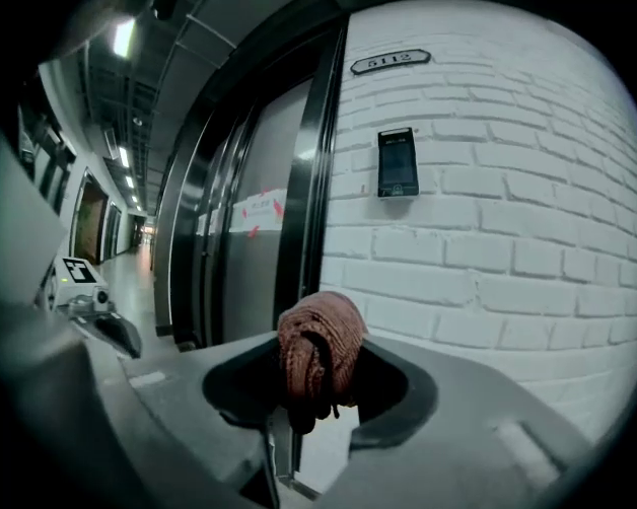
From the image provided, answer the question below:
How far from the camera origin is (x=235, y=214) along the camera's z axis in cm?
94.5

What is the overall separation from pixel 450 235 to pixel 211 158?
2380mm

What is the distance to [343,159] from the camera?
1.075 ft

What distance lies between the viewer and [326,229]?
33.7cm

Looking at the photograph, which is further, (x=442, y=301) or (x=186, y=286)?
(x=186, y=286)

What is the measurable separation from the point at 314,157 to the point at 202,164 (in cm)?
206.5

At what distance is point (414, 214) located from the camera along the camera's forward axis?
244mm

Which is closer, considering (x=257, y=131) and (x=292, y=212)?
(x=292, y=212)

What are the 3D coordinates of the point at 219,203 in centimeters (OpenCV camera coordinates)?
(-69.4, -35.9, 94.2)

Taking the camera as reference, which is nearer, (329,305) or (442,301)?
(329,305)

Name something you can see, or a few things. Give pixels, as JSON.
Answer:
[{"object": "cloth", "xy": [320, 353]}]

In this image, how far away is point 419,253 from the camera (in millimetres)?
236

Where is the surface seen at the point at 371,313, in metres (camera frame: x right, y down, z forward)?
(0.102, 0.114, 0.274)

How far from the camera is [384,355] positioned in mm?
69

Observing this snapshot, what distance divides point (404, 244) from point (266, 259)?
2.014ft

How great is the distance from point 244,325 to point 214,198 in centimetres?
96.2

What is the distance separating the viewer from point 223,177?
0.967 m

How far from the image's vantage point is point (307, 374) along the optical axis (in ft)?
0.254
